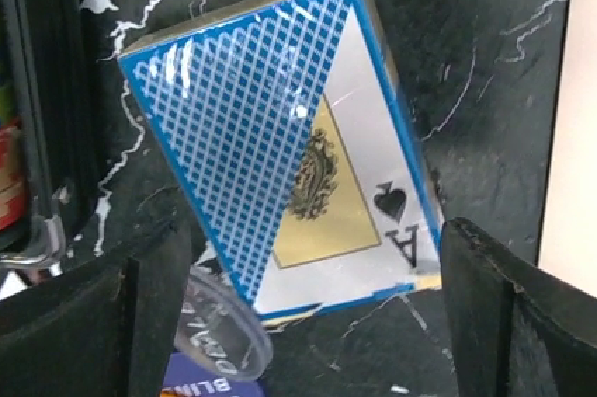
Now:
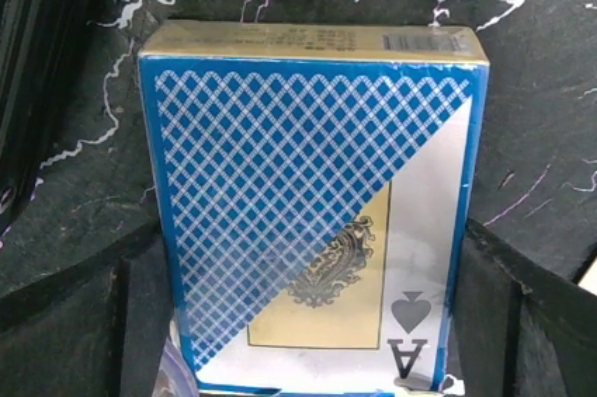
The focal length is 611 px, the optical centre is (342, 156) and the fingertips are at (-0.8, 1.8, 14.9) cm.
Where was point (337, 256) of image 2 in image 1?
[312, 169]
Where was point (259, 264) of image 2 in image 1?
[258, 194]
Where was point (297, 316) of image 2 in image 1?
[304, 231]
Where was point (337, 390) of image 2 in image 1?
[366, 292]
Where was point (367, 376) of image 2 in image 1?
[383, 272]
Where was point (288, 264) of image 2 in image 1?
[279, 187]
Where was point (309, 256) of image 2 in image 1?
[291, 175]
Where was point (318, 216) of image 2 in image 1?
[284, 140]
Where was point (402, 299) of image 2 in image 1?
[379, 193]
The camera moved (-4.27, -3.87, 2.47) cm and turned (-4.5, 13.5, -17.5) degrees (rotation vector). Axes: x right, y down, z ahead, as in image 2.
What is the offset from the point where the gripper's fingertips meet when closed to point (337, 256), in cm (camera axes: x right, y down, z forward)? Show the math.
Same point in image 1: (312, 169)
Lens distortion: small
With the camera's turn undone = (312, 169) rotated by (4.5, -13.5, 17.5) degrees = (170, 88)
Disparity in y = 88 - 256 = -168 px
Pixels from centre = 88 - 156 = -68 px
Depth = (focal length × move down - pixels from centre × move ahead) / disparity = (611 × (-3.87) - (-68) × 2.47) / (-168) = (-2364.57 - (-167.96)) / (-168) = -2196.61 / (-168) = 13.1 cm
Right of the camera = (x - centre x) × depth / focal length = (337 - 342) × 13.1 / 611 = -0.1 cm
Down from the camera = (y - centre y) × depth / focal length = (256 - 156) × 13.1 / 611 = 2.1 cm
Offset = (right, down, depth) - fingertips = (-0.1, 2.1, 13.1) - (-0.8, 1.8, 14.9) = (0.7, 0.3, -1.8) cm
Would closing now pinch that exact spot? maybe
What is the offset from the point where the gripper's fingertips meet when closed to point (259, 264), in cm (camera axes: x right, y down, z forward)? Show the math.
Same point in image 1: (258, 194)
Lens distortion: small
With the camera's turn undone = (258, 194) rotated by (4.5, -13.5, 17.5) degrees = (105, 96)
Disparity in y = 96 - 264 = -168 px
Pixels from centre = 96 - 156 = -60 px
Depth = (focal length × move down - pixels from centre × move ahead) / disparity = (611 × (-3.87) - (-60) × 2.47) / (-168) = (-2364.57 - (-148.2)) / (-168) = -2216.37 / (-168) = 13.2 cm
Right of the camera = (x - centre x) × depth / focal length = (259 - 342) × 13.2 / 611 = -1.8 cm
Down from the camera = (y - centre y) × depth / focal length = (264 - 156) × 13.2 / 611 = 2.3 cm
Offset = (right, down, depth) - fingertips = (-1.8, 2.3, 13.2) - (-0.8, 1.8, 14.9) = (-1.0, 0.5, -1.7) cm
Would closing now pinch that exact spot? yes
